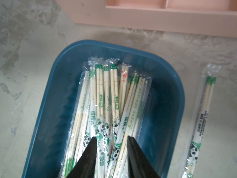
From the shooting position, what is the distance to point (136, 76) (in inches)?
6.52

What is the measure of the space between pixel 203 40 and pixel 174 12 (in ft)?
0.257

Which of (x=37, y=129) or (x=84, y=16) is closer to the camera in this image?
(x=37, y=129)

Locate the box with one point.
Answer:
[49,107]

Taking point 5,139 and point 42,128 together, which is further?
point 5,139

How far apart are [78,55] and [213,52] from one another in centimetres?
21.5

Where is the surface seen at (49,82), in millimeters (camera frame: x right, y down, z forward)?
(-95, -8, 132)

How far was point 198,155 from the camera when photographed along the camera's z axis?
160mm

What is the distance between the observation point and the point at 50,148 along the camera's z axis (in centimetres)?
16.1

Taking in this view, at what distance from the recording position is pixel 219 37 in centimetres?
17.1

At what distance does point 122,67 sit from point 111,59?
0.021m

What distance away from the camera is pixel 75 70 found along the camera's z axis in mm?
167

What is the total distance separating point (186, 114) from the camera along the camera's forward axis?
0.168 metres

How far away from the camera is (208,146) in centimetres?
16.2

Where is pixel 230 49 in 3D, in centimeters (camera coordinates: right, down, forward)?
(17.6, -5.8, 16.8)

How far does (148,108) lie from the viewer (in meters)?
0.171

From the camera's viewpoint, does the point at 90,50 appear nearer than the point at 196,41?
Yes

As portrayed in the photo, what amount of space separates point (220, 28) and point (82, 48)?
19.7cm
